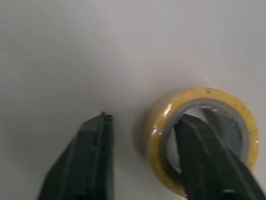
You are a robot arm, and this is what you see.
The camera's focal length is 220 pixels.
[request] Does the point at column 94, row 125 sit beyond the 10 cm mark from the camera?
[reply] no
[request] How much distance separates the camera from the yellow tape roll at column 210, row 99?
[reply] around 8.8 cm
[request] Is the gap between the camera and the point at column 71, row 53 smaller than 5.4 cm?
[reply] no
